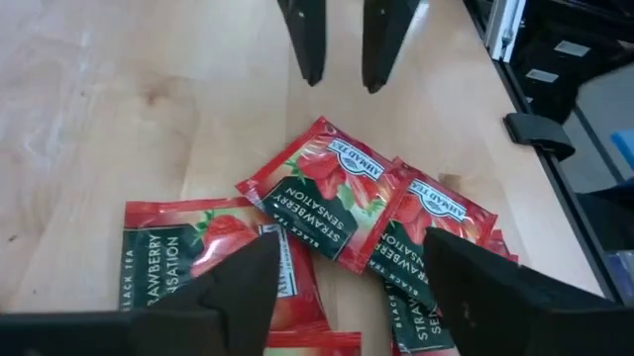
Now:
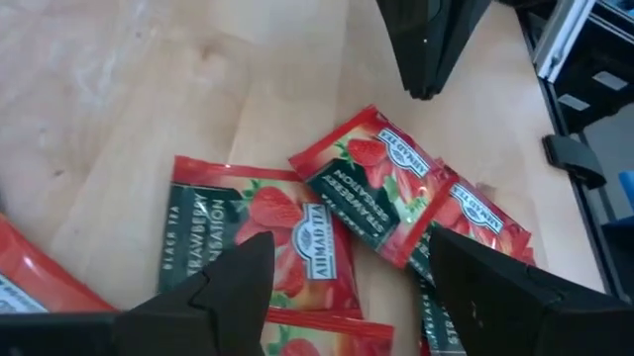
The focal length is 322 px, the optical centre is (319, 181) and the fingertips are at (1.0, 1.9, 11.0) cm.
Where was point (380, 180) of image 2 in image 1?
[333, 190]
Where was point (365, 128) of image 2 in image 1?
[314, 142]
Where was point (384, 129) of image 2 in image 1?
[335, 139]
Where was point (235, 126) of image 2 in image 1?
[185, 163]
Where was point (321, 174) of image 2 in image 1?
[273, 194]
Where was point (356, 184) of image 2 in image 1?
[308, 198]
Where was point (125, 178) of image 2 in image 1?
[79, 232]
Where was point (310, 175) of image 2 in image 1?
[262, 197]
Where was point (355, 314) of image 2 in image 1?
[321, 327]
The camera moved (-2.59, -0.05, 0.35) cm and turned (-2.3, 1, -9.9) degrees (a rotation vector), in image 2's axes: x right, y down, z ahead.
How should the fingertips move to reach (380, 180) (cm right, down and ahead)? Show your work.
In image 1: (333, 190)
Lens distortion: small
With the camera's turn undone = (333, 190) rotated by (2.3, -1, 9.9) degrees = (327, 179)
Disparity in x = 327 - 380 = -53 px
Pixels from centre = 327 - 319 = 8 px
Depth = (focal length * move right - pixels from centre * move ahead) / disparity = (322 * (-2.59) - 8 * 0.35) / (-53) = (-833.98 - 2.8) / (-53) = -836.78 / (-53) = 15.8 cm
Right of the camera = (x - centre x) * depth / focal length = (380 - 319) * 15.8 / 322 = 3.0 cm
Down from the camera = (y - centre y) * depth / focal length = (180 - 181) * 15.8 / 322 = 0.0 cm
From the fingertips = (right, down, depth) - fingertips = (3.0, 0.0, 15.8) - (1.0, 1.9, 11.0) = (2.0, -1.9, 4.8) cm
Would closing now pinch that exact spot? no
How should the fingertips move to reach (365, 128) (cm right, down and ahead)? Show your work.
In image 1: (314, 142)
Lens distortion: small
With the camera's turn undone = (314, 142) rotated by (2.3, -1, 9.9) degrees = (316, 128)
Disparity in x = 316 - 365 = -49 px
Pixels from centre = 316 - 319 = -3 px
Depth = (focal length * move right - pixels from centre * move ahead) / disparity = (322 * (-2.59) - (-3) * 0.35) / (-49) = (-833.98 - (-1.05)) / (-49) = -832.93 / (-49) = 17.0 cm
Right of the camera = (x - centre x) * depth / focal length = (365 - 319) * 17.0 / 322 = 2.4 cm
Down from the camera = (y - centre y) * depth / focal length = (128 - 181) * 17.0 / 322 = -2.8 cm
From the fingertips = (right, down, depth) - fingertips = (2.4, -2.8, 17.0) - (1.0, 1.9, 11.0) = (1.4, -4.7, 6.0) cm
Would closing now pinch that exact spot? no
